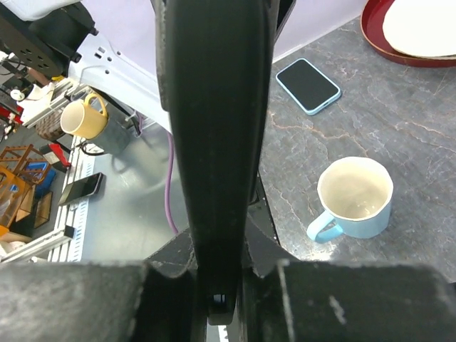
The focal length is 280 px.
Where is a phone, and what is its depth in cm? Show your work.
Pixel: (314, 92)
Edges: (293, 98), (321, 73)
Size in pixels = sqrt((321 - 293)^2 + (98 - 73)^2) = 38 px
Actual size: about 7.6 cm
Distance from the camera = focal length * actual size / size in pixels = 280 * 7.6 / 38 = 56.0 cm
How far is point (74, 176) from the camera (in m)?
0.84
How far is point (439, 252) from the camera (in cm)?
35.0
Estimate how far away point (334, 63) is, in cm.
57.8
